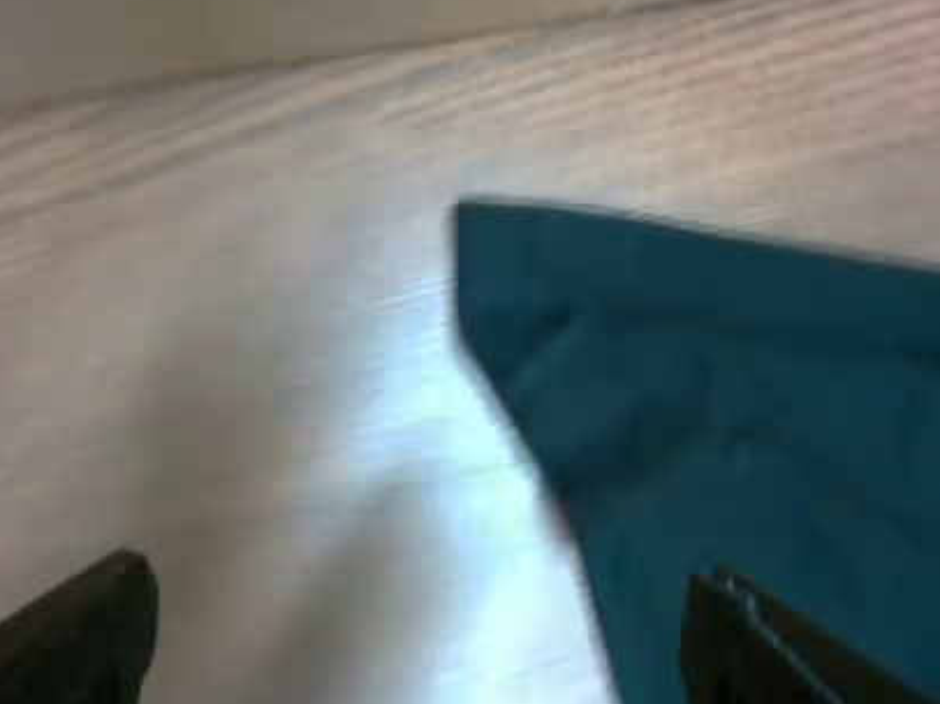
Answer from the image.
Measured left/right from the fingertips, the cloth at <862, 429> sits 0.171 m to the right.
From the lens, the cloth at <862, 429> is about 0.291 m away.
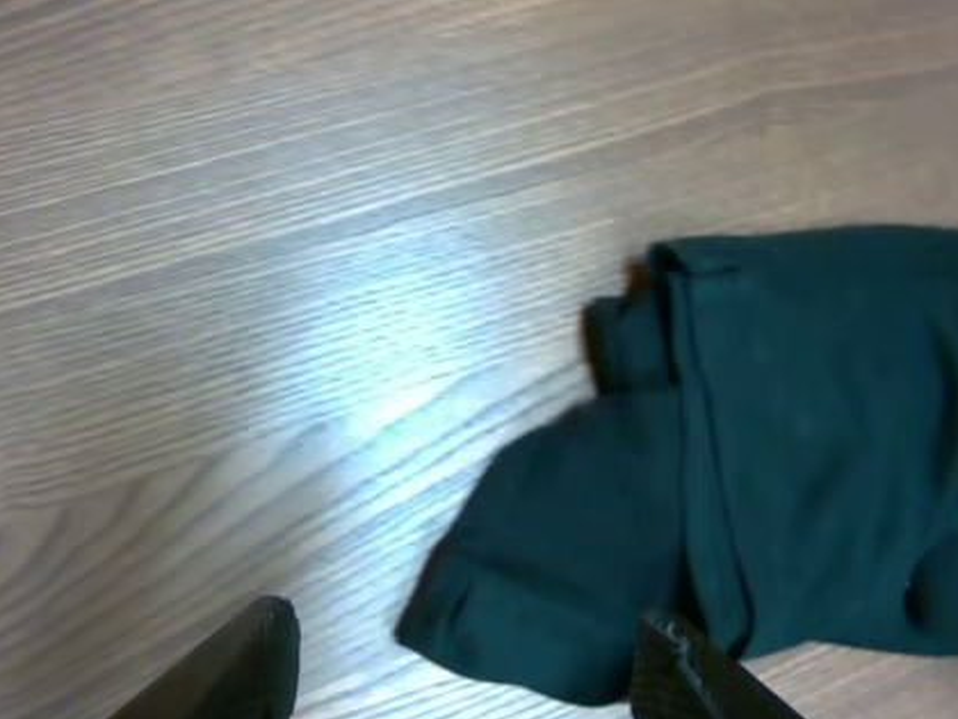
Measured left/right from the fingertips, the black garment at <895, 405> sits 0.228 m to the right.
From the lens, the black garment at <895, 405> is about 0.395 m away.
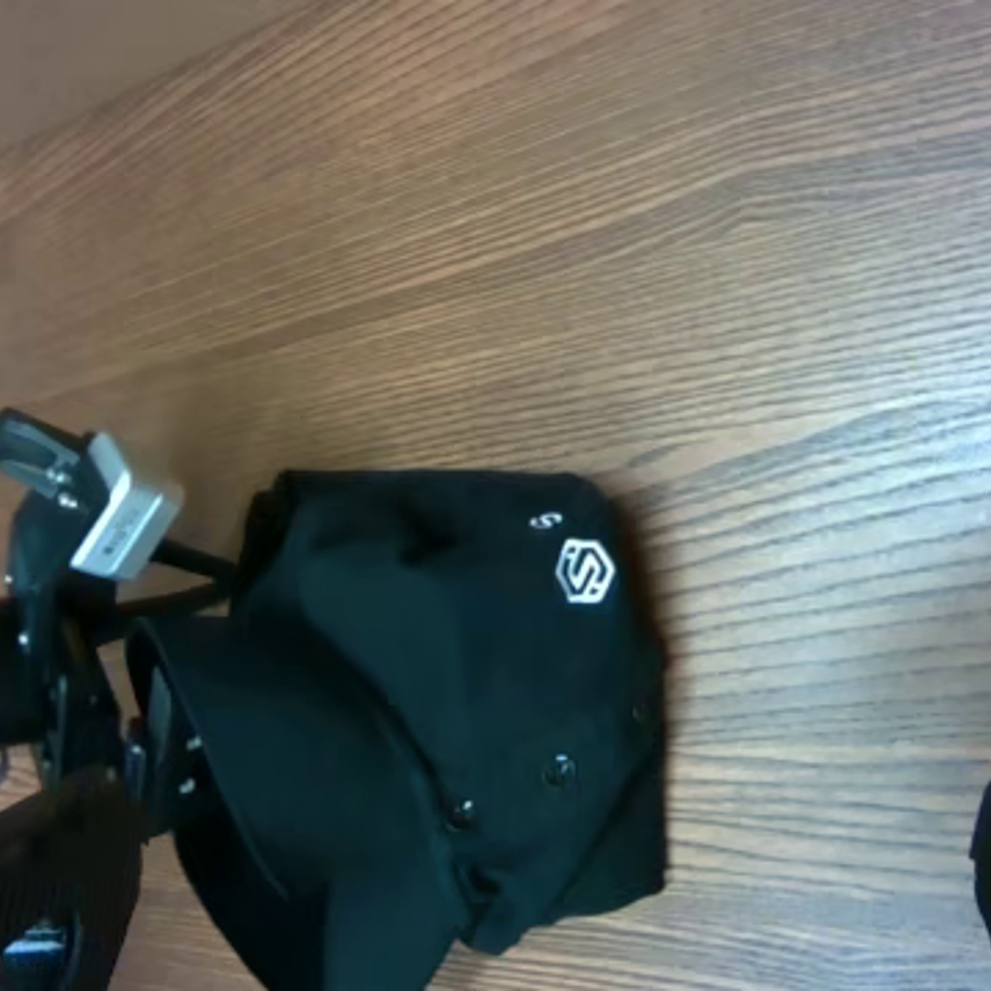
Measured left/right from the fingertips, the black garment at <419, 686> sits 0.051 m to the left.
From the lens, the black garment at <419, 686> is about 0.324 m away.
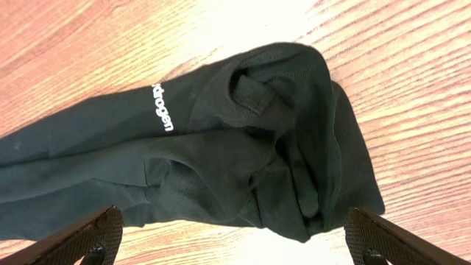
Measured left/right from the fingertips, the black garment at <259, 163> sits 0.025 m to the right.
From the lens, the black garment at <259, 163> is about 0.232 m away.
